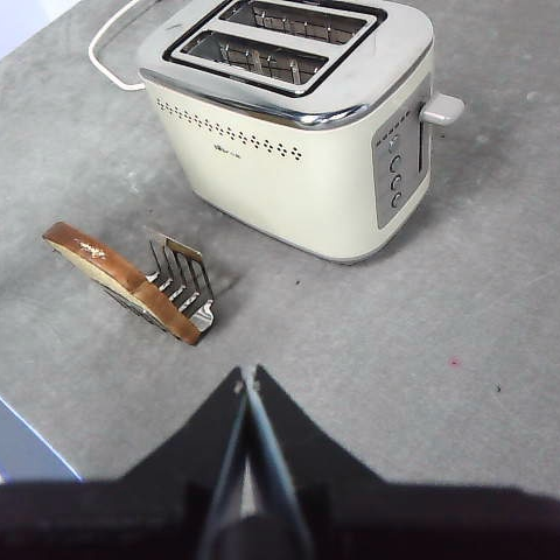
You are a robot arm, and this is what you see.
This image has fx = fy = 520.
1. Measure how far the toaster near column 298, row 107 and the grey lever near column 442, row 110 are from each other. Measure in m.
That's roughly 0.116 m.
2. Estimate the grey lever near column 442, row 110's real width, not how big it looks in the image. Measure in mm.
About 27 mm.
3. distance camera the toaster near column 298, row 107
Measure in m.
The camera is 0.370 m from the toaster near column 298, row 107.
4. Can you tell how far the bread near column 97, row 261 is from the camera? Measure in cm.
37.5 cm.
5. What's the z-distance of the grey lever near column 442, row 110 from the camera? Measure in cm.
Roughly 40.0 cm.
